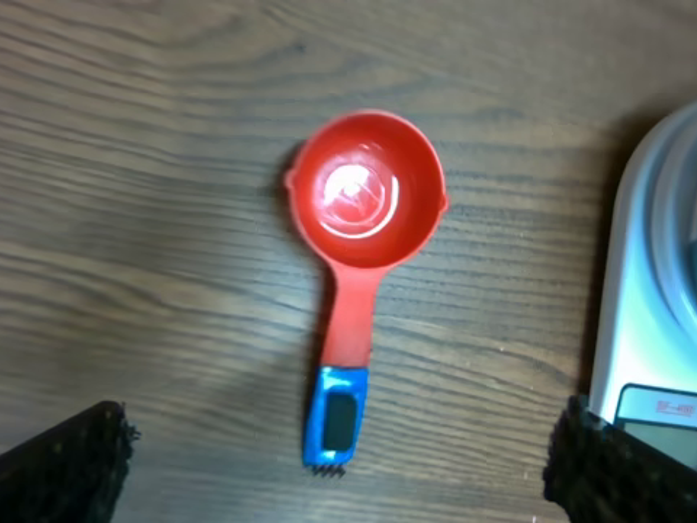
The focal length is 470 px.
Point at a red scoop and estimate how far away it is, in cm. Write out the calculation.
Location: (365, 179)
Opposite edges: (314, 248), (436, 225)
Span in the image = √((436 − 314)² + (248 − 225)²) = 124 px
Actual span ≈ 5.1 cm
Distance from the camera = focal length × actual span / span in the image = 470 × 5.1 / 124 = 19.3 cm
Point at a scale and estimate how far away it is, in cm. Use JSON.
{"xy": [677, 391], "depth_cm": 23.1}
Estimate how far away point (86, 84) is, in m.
0.20
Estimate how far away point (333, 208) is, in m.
0.20
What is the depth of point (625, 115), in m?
0.26
